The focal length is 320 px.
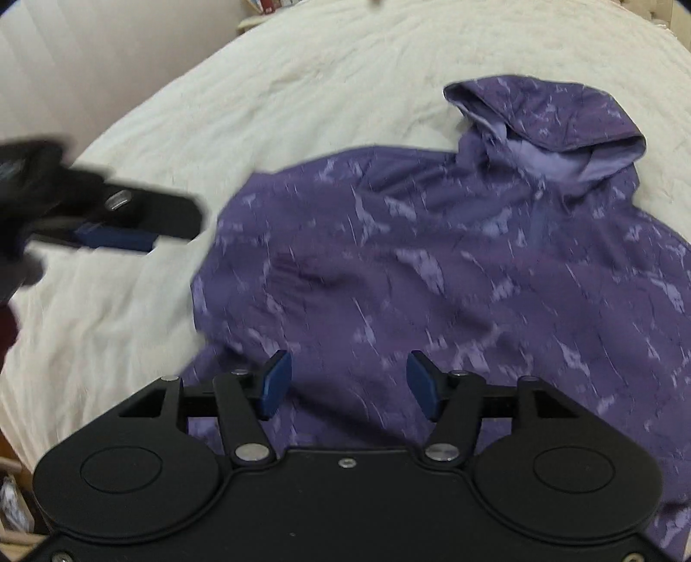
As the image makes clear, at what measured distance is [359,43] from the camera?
0.498m

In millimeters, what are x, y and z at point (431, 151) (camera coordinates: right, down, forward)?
(80, -128, 281)

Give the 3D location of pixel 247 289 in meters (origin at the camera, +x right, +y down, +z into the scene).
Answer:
(-0.074, 0.003, 0.231)

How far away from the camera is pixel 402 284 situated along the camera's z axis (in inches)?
8.76

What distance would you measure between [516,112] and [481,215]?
0.167 meters

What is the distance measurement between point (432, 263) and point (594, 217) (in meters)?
0.156

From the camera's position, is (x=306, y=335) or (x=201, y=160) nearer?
(x=306, y=335)

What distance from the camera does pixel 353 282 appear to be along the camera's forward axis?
0.744 feet

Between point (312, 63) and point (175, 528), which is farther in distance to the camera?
point (312, 63)

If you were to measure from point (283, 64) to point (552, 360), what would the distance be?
61.3 cm

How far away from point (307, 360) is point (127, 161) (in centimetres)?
46.4

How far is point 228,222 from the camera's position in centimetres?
25.7

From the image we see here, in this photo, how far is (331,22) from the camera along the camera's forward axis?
0.613 metres

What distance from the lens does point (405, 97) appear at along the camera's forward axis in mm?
360

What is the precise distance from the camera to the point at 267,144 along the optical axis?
0.347m

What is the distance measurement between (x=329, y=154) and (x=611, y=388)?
31.0 cm

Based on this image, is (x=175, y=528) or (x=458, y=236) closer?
(x=175, y=528)

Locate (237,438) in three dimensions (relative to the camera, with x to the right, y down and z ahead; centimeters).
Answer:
(-2.4, 3.3, 6.1)

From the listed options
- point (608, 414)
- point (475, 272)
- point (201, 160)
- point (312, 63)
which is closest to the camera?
point (608, 414)

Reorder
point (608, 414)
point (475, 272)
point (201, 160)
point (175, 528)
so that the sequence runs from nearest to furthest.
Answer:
1. point (175, 528)
2. point (608, 414)
3. point (475, 272)
4. point (201, 160)

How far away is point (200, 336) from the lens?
23.4 cm

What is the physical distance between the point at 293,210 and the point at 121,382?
0.223 meters

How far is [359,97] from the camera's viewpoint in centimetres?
37.6
